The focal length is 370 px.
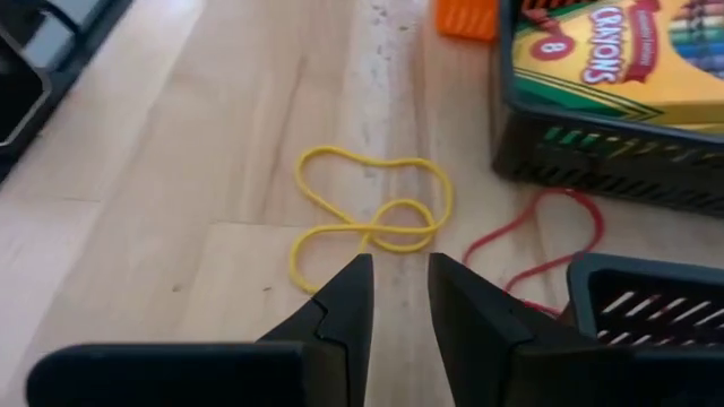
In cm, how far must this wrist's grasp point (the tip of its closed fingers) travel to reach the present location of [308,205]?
6.2

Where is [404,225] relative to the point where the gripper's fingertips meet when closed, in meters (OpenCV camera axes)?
(0.007, -0.009, 0.047)

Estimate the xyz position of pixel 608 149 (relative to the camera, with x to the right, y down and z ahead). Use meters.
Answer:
(0.093, -0.021, 0.137)

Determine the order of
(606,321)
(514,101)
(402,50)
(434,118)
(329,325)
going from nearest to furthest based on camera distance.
(329,325), (606,321), (514,101), (434,118), (402,50)

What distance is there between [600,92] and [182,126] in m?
0.185

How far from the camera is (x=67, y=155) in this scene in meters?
0.163

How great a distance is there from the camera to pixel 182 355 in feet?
0.113

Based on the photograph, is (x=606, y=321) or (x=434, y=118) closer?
(x=606, y=321)

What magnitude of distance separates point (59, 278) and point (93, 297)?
16 mm

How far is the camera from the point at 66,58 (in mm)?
195

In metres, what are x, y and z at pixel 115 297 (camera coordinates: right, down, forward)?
(-0.090, 0.034, 0.131)

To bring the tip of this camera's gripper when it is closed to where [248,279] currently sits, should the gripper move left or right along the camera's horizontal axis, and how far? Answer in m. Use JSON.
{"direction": "left", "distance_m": 0.054}

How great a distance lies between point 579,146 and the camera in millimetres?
139

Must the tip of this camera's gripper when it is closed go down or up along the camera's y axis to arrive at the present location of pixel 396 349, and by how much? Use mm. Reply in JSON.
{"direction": "down", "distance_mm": 33}

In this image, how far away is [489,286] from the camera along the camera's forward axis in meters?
0.081

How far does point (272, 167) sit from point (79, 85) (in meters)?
0.115

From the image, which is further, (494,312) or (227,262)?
(227,262)

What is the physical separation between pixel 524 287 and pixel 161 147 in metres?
0.171

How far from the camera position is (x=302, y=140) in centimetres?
17.6

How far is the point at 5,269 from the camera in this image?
134 mm

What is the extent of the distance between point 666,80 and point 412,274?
12.1cm

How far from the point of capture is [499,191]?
169 millimetres

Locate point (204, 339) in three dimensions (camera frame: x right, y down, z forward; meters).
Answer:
(-0.055, 0.047, 0.126)

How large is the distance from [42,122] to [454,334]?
20.2 cm

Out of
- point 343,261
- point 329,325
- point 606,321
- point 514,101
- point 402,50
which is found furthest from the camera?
point 402,50

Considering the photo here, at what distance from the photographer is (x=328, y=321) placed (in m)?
0.064

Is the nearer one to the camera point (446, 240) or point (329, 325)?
point (329, 325)
